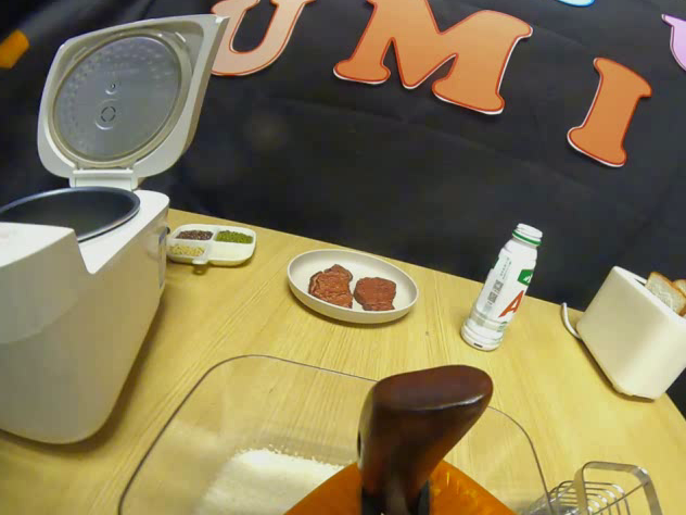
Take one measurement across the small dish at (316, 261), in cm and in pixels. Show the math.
Real size ~ 20.8 cm
Edges: (288, 274), (416, 299)
Apparent size = sqrt((416 - 288)**2 + (299 - 274)**2) = 130 px
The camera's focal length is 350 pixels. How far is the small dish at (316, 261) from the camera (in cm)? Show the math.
Depth = focal length * real size / apparent size = 350 * 20.8 / 130 = 56.0 cm
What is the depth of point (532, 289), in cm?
81.9
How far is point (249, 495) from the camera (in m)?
0.203
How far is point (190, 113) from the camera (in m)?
0.262
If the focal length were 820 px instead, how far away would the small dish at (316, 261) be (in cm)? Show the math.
Depth = focal length * real size / apparent size = 820 * 20.8 / 130 = 131.2 cm
